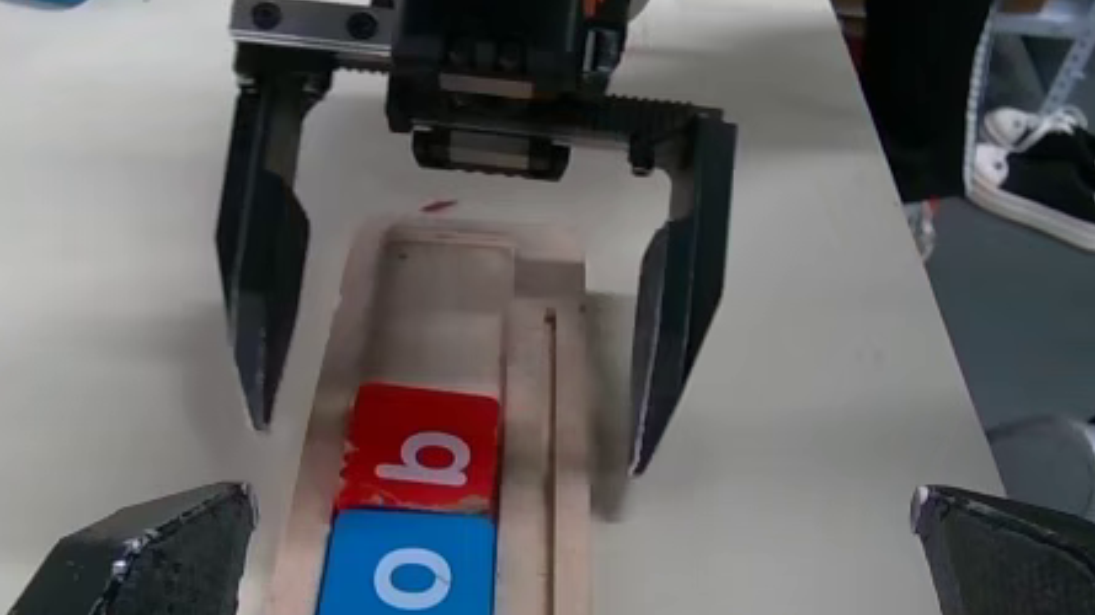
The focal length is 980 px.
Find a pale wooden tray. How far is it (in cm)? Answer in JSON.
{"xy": [466, 308], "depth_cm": 23.7}
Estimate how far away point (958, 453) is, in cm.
22.4
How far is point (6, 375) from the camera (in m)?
0.218
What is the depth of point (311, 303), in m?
0.240
